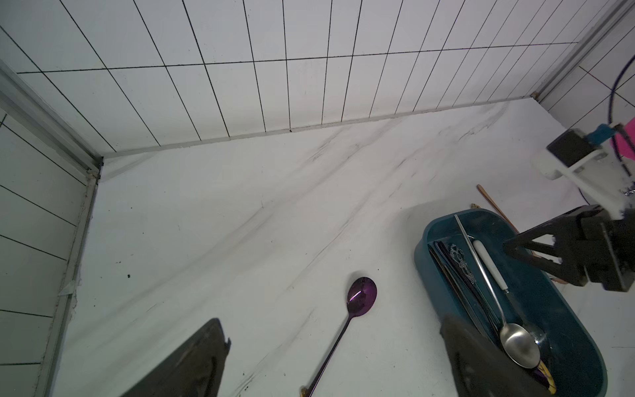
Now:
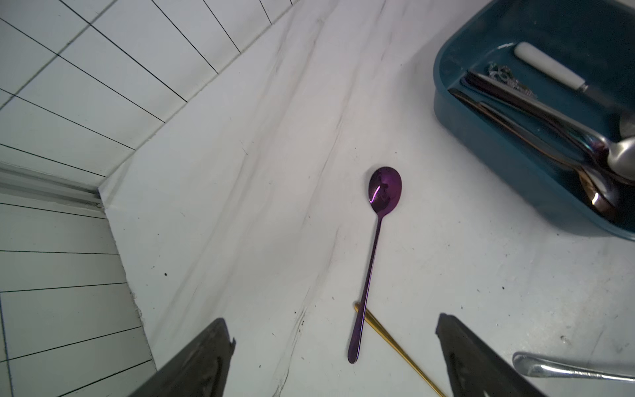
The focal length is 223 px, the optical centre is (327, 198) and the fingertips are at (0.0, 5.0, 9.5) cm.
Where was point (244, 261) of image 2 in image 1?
[216, 300]
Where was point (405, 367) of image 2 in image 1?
out of view
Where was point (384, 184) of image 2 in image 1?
[364, 292]
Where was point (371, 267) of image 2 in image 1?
[328, 358]
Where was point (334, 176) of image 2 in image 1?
[326, 263]
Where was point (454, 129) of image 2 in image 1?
[423, 275]
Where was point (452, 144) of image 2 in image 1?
[418, 284]
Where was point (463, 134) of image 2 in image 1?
[428, 282]
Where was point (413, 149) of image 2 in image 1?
[391, 274]
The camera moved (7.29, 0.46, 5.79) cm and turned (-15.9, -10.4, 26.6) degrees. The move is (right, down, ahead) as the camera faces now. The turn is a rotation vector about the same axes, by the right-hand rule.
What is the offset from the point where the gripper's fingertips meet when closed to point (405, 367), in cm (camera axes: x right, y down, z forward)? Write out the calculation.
Match in image 1: out of view, so can't triangulate
Estimated depth ≈ 23.3 cm
Right of the camera ≈ 8.1 cm
Down from the camera ≈ 16.5 cm
Offset = (right, down, depth) - fingertips = (8.1, 16.5, 23.3) - (0.0, 5.0, 9.5) = (8.1, 11.5, 13.8) cm
Between the fingers? no
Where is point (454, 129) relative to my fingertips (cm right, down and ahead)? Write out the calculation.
Match in image 1: (423, 275)
Lens distortion: small, but non-square pixels can throw off triangulation
Estimated depth ≈ 26.1 cm
Right of the camera ≈ 14.9 cm
Down from the camera ≈ -7.6 cm
Offset = (right, down, depth) - fingertips = (14.9, -7.6, 26.1) - (0.0, 5.0, 9.5) = (14.9, -12.6, 16.6) cm
Between the fingers? no
